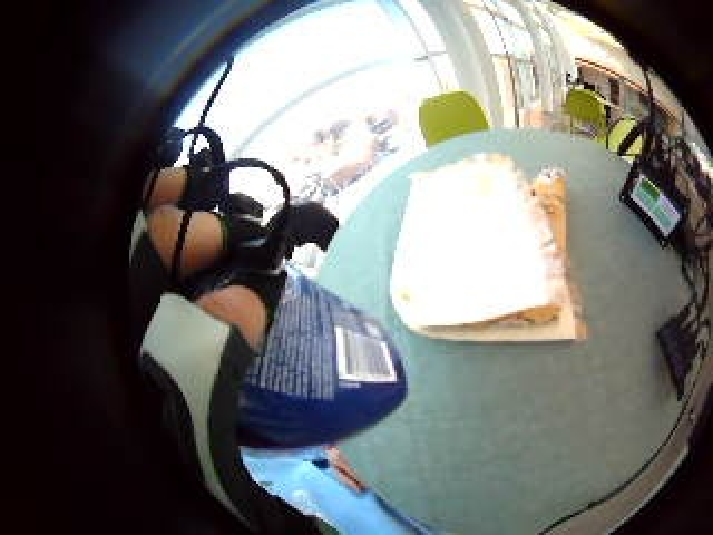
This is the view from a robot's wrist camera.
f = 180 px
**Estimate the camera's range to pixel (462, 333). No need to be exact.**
I'd say 8 in.

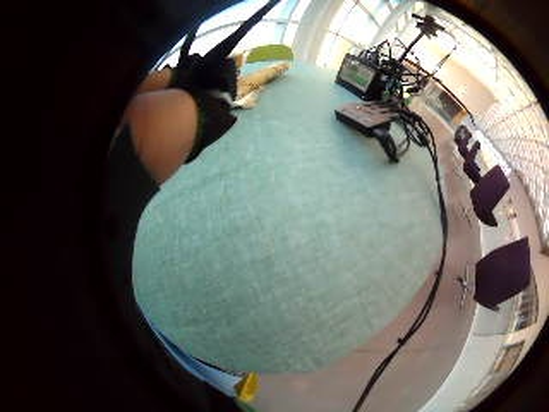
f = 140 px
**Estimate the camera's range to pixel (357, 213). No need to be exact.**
I'd say 6 in.

